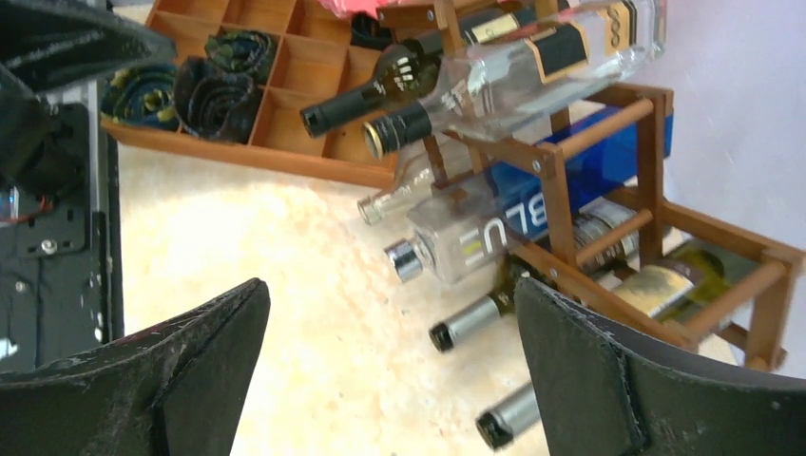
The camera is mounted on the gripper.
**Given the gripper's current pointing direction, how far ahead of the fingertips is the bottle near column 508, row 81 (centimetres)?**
19.8

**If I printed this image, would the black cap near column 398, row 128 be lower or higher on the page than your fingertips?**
higher

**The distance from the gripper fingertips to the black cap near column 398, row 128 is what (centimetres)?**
17.6

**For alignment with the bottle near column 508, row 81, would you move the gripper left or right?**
right

